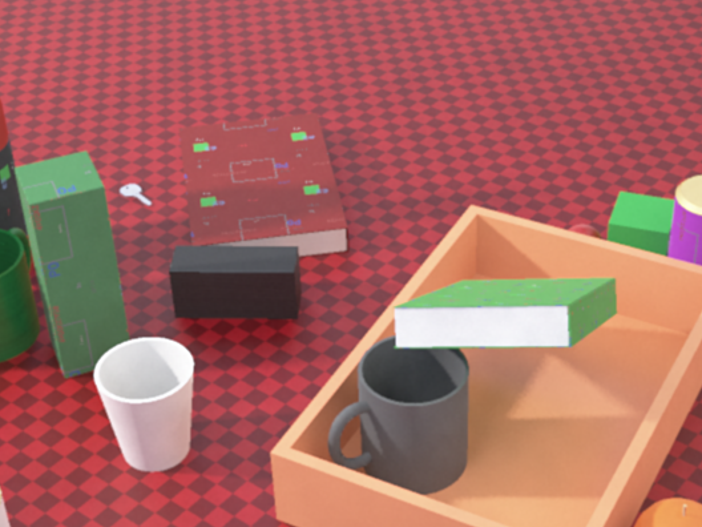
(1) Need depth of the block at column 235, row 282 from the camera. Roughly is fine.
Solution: I'd say 4 feet.
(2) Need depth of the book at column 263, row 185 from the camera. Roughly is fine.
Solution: I'd say 5 feet.
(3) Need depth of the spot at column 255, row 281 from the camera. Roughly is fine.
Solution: I'd say 4 feet.
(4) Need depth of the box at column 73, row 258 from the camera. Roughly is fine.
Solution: I'd say 4 feet.
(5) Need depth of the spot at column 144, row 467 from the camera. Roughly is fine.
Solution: I'd say 4 feet.
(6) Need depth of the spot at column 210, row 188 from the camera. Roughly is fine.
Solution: I'd say 5 feet.
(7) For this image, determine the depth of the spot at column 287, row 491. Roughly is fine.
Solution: I'd say 4 feet.
